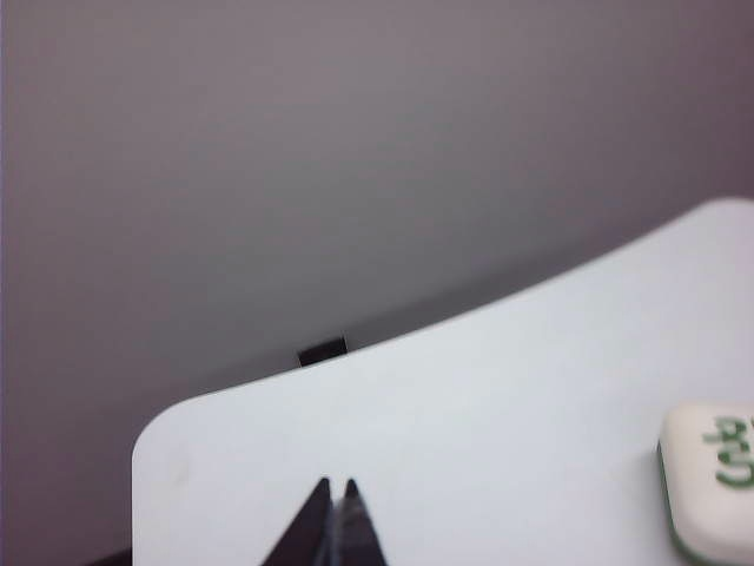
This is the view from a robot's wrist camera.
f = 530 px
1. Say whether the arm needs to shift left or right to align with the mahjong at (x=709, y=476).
Right.
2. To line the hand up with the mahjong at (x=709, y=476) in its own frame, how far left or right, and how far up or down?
19.7 cm to the right, 17.2 cm down.
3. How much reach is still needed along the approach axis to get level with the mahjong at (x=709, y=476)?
15.8 cm.
